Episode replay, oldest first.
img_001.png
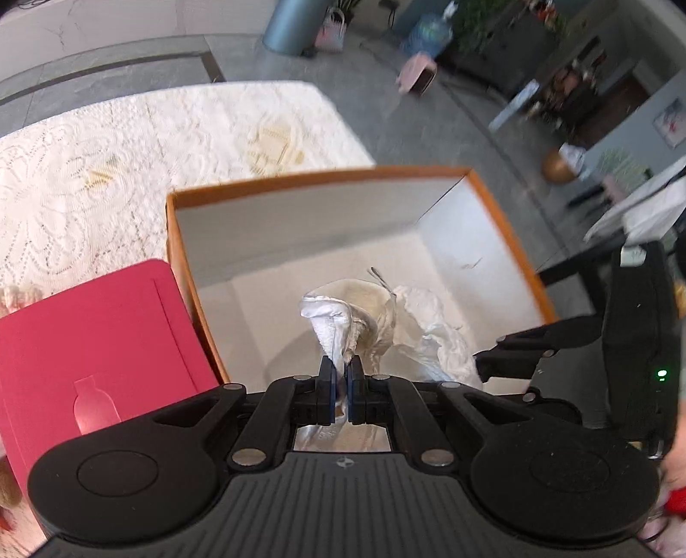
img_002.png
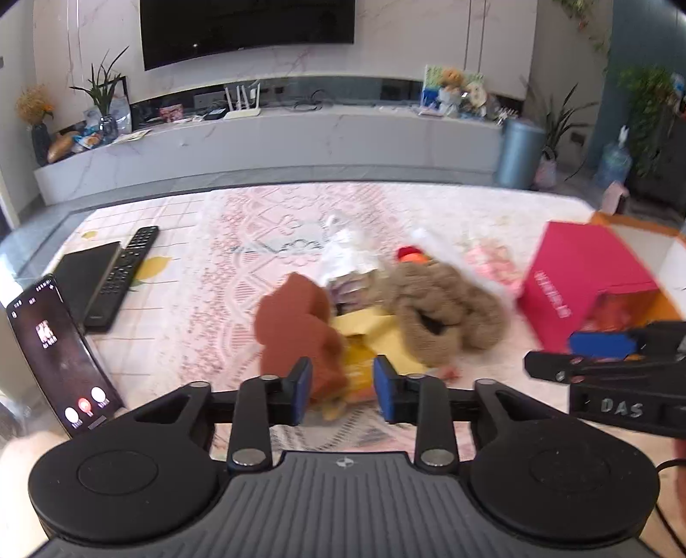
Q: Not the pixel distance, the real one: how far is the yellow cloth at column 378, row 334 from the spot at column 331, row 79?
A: 1.793 meters.
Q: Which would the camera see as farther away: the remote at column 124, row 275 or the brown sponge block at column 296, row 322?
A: The remote.
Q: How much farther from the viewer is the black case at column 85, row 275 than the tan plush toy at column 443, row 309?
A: 0.109 meters.
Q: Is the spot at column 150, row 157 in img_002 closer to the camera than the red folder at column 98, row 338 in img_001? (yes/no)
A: No.
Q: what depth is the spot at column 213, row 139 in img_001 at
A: 0.313 meters.
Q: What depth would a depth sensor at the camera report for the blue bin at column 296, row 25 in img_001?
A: 1.099 meters.
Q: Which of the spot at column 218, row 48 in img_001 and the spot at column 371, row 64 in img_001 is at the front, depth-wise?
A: The spot at column 218, row 48 in img_001.
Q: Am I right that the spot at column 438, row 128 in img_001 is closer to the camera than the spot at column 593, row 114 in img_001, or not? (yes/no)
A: Yes.
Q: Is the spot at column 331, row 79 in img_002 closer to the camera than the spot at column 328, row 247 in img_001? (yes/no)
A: No.
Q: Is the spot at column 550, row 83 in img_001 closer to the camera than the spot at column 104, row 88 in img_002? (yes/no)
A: No.
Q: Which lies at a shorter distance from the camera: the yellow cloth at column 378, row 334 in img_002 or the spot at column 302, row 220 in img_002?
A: The yellow cloth at column 378, row 334 in img_002.
